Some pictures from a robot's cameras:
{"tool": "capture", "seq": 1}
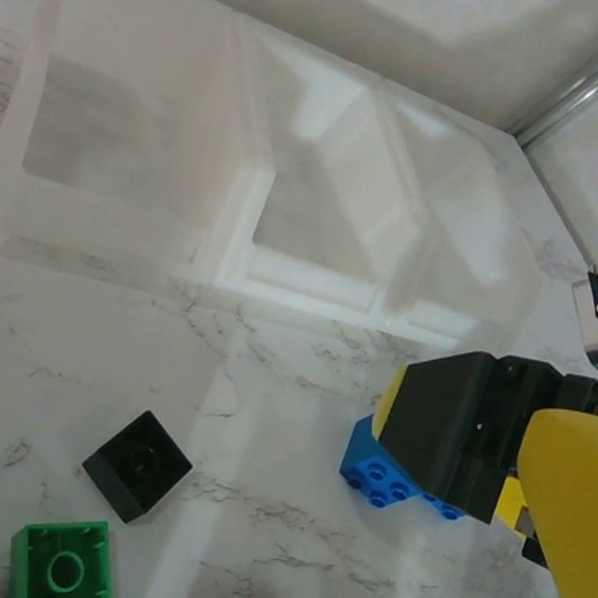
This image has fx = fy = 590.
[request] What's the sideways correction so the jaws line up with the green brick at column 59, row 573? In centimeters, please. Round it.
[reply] It's 6 cm left.
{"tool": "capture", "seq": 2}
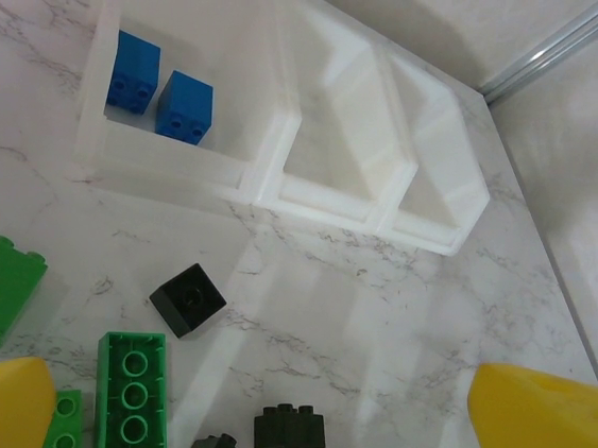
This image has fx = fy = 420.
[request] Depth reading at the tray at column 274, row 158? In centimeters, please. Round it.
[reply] That's 28 cm.
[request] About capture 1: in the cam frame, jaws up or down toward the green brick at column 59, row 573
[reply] Shift down.
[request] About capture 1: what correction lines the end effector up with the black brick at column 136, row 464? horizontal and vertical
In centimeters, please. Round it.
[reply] Just 4 cm left and 12 cm down.
